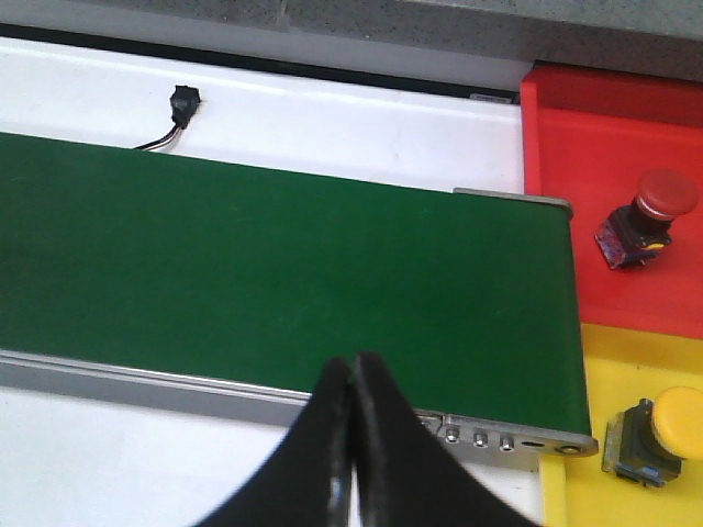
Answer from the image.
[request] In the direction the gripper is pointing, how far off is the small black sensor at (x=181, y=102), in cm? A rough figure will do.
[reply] 39
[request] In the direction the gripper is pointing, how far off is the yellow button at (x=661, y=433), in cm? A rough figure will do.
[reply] 13
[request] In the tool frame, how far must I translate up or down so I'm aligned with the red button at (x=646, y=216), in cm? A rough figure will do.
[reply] down by 3
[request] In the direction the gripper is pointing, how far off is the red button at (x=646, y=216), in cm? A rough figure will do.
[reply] 24
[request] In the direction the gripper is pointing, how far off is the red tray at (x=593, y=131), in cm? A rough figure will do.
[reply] 39
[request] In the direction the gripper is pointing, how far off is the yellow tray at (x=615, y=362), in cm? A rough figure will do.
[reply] 21
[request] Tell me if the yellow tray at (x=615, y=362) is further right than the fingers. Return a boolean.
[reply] true
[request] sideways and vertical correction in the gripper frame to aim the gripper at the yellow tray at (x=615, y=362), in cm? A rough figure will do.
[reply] right by 17; down by 12
